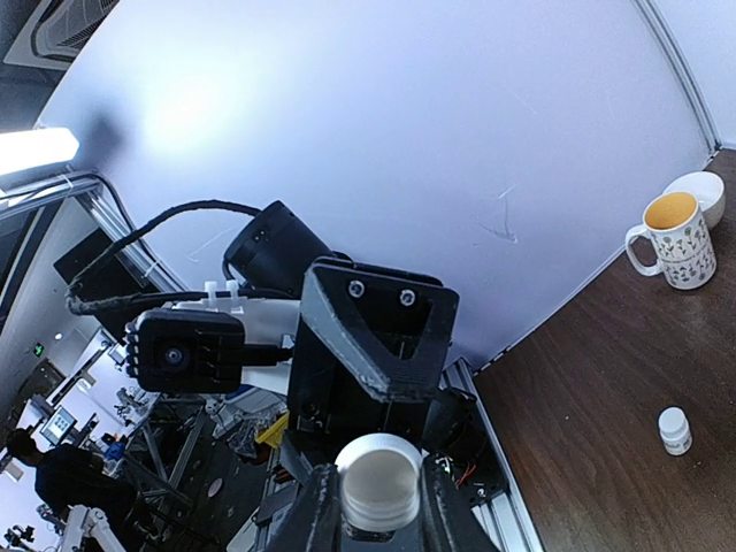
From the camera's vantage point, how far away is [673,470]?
29.5cm

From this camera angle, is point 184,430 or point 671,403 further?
point 184,430

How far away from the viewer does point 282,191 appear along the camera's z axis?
60.5 cm

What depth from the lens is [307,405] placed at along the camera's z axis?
17.4 centimetres

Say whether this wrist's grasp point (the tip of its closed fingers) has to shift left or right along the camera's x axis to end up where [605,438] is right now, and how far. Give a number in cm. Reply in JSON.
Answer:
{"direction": "right", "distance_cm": 28.4}

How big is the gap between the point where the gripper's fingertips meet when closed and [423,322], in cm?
7.8

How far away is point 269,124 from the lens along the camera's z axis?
563 millimetres

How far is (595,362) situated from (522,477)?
19.4 cm

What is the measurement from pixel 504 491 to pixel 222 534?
2526 millimetres

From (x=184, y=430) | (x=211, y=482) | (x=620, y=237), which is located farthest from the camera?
(x=184, y=430)

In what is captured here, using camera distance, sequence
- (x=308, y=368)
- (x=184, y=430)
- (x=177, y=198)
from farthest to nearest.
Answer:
(x=184, y=430), (x=177, y=198), (x=308, y=368)

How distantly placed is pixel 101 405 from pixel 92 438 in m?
0.400

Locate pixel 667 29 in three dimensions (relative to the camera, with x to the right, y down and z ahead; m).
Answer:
(0.562, -0.466, 0.495)

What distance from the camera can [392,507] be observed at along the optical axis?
85 millimetres

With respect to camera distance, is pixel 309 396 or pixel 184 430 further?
pixel 184 430

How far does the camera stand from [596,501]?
0.339 meters

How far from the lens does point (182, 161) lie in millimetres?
572

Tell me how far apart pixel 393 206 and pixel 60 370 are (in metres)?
4.384

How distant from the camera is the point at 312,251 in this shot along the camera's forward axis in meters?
0.251

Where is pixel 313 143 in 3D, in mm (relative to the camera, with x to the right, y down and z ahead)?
(-94, -202, 580)

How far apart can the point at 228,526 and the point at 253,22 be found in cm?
278.5

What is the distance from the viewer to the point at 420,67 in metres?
0.546

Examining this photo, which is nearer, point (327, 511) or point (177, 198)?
point (327, 511)

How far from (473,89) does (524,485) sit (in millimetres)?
585

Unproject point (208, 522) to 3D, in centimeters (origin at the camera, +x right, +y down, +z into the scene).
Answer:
(-123.2, 186.2, 232.6)

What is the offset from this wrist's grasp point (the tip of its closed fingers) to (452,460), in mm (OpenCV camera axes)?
(110, 211, 411)

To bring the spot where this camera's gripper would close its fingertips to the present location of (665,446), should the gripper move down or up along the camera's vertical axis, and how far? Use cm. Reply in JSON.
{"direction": "down", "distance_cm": 13.3}
